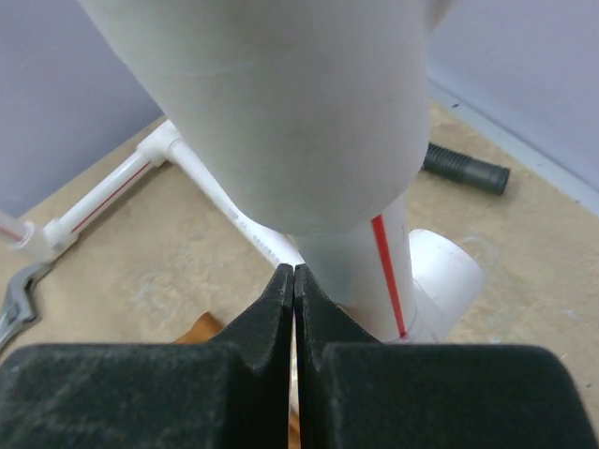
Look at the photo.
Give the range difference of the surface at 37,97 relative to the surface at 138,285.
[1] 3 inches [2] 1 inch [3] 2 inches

1

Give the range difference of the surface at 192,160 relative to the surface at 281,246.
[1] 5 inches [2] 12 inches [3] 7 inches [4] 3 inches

4

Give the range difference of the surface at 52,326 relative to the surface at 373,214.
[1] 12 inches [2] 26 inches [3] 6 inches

1

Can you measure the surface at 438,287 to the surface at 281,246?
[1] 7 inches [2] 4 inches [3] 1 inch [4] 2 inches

1

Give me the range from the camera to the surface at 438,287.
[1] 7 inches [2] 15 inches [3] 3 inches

1

